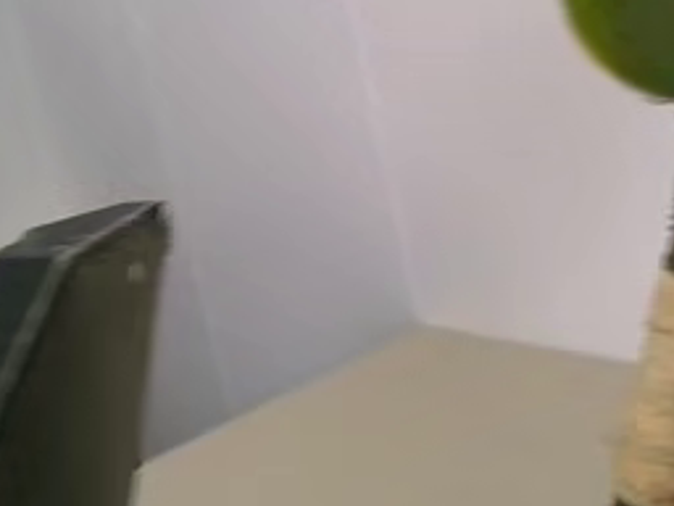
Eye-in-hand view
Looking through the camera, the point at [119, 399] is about 9 cm away.
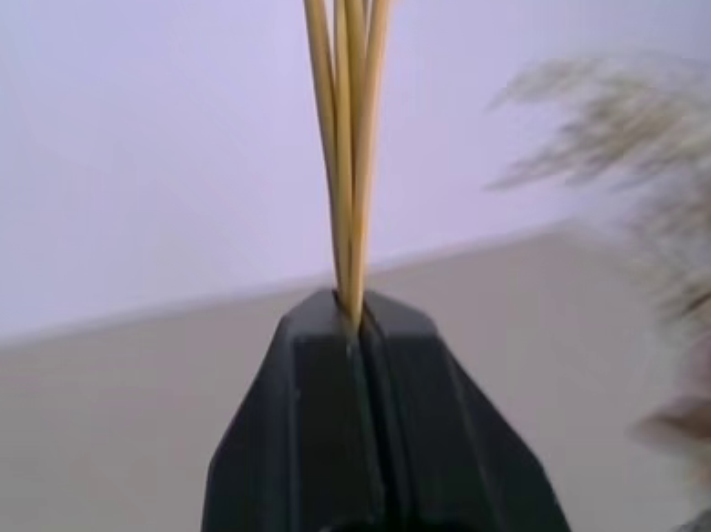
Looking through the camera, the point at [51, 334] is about 56 cm away.
